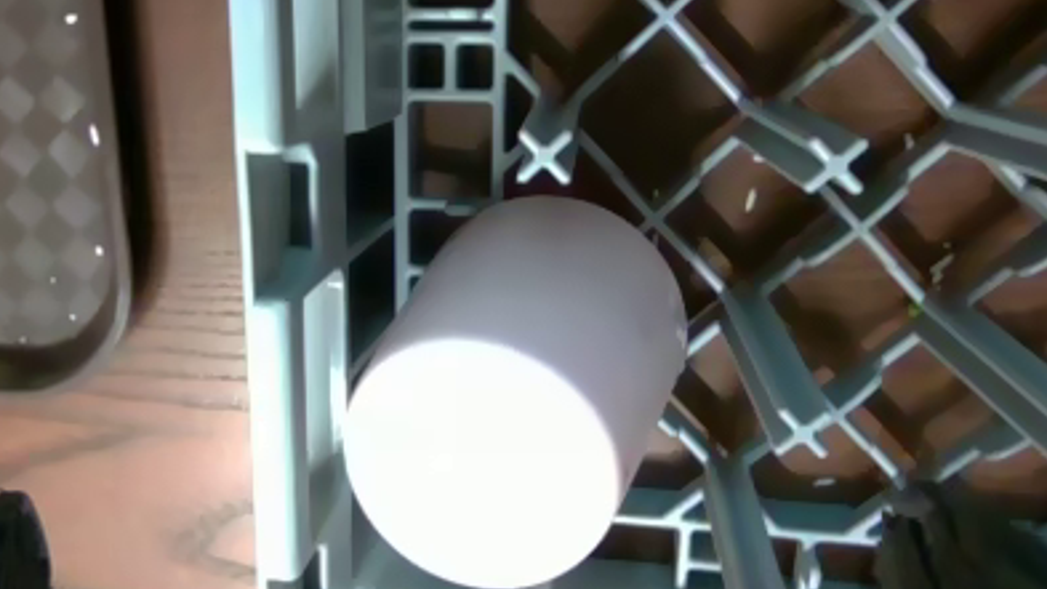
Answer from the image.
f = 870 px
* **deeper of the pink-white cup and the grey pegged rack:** The grey pegged rack
